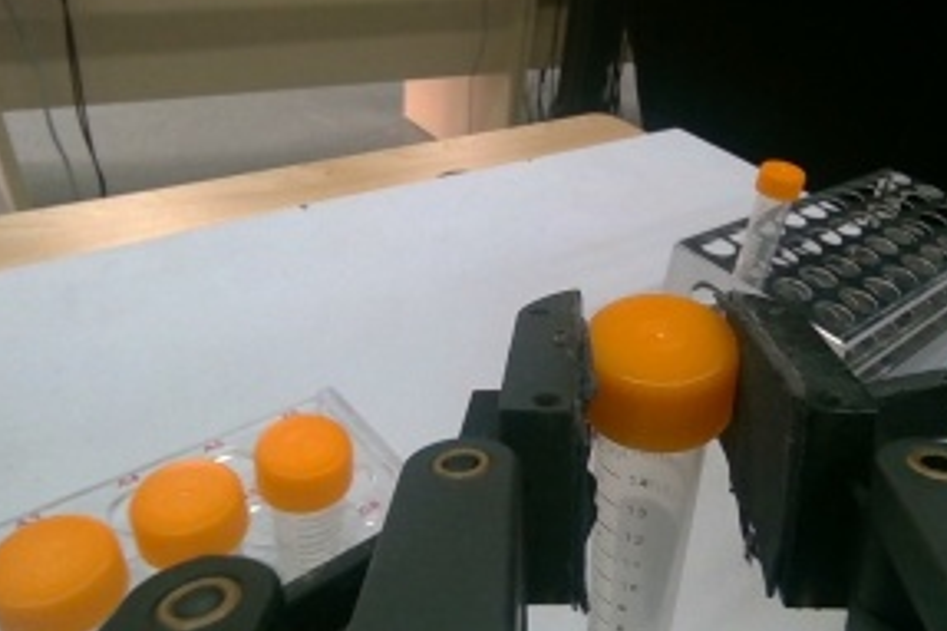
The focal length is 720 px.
Operator: For horizontal centring in the photo, must the orange screw cap @ (305, 444) travel left or right?
Robot: right
Operator: The orange screw cap @ (305, 444) stays put; if you carried the orange-capped tube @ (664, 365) there, would you move it right or left across the image?
Robot: left
Operator: The orange screw cap @ (305, 444) narrower than 0.044 m?
Robot: Yep
